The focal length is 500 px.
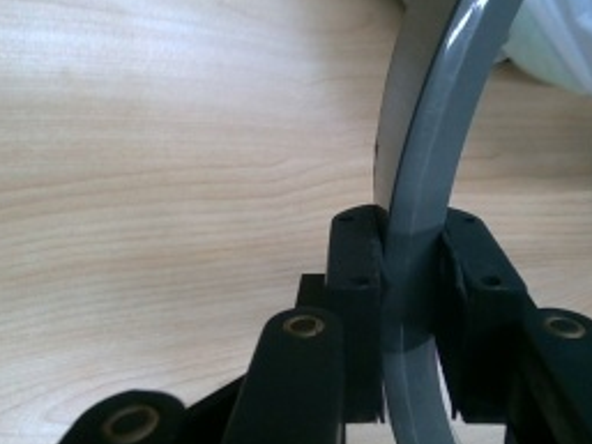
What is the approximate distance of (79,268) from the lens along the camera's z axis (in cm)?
28.4

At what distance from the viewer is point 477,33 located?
7.5cm

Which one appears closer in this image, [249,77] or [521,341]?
[521,341]

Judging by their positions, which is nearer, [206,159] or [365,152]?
[206,159]

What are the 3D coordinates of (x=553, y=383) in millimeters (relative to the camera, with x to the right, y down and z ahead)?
(32, 20, 59)

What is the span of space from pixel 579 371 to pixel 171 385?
266mm

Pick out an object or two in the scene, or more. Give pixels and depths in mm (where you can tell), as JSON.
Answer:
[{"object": "wooden worktop", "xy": [116, 152], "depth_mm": 290}, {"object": "grey ring", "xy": [418, 222]}]

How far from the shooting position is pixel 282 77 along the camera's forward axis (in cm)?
31.3

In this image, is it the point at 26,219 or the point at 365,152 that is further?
the point at 365,152

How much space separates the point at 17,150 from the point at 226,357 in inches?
6.26

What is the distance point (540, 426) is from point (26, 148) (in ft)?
0.933

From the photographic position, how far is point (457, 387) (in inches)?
3.11

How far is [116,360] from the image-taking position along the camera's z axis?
287mm

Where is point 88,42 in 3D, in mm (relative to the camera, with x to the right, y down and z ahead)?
(-113, -99, 289)

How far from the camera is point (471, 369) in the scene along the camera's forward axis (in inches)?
3.01

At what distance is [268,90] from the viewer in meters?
0.311

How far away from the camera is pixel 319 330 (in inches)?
2.82

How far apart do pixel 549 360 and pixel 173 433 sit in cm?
4.7
